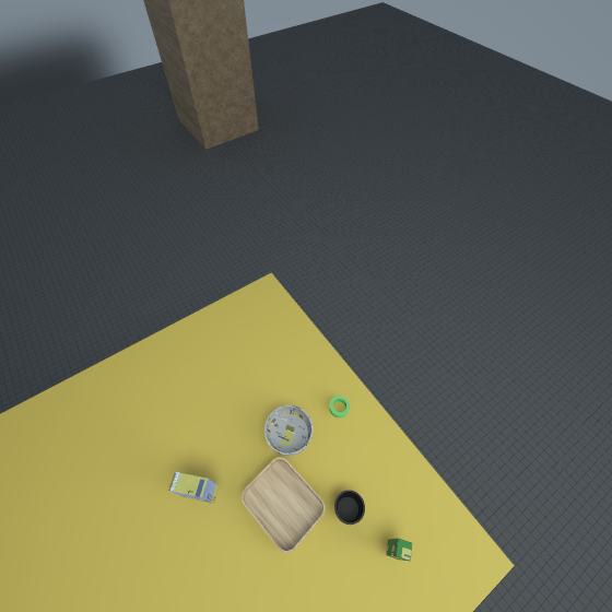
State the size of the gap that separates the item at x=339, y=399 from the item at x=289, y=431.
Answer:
Approximately 5.4 cm.
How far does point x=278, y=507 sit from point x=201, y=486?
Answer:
Approximately 17.4 cm.
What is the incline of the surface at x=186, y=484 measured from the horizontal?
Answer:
Approximately 0°.
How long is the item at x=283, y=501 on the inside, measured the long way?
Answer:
Approximately 14.0 cm.
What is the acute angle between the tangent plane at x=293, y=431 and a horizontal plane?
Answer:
Approximately 0°.
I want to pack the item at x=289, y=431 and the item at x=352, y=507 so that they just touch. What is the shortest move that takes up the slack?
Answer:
Approximately 11.2 cm.
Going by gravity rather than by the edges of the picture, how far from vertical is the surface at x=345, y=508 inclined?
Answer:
Approximately 90°.
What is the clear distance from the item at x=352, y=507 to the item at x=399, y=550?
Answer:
Approximately 6.2 cm.
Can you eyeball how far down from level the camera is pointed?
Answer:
Approximately 56°.
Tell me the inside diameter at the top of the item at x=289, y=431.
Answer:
Approximately 10.0 cm.
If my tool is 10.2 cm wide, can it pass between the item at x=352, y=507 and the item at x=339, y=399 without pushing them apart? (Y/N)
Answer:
Y.
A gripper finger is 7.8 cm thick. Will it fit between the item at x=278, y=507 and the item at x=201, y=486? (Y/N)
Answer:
N.
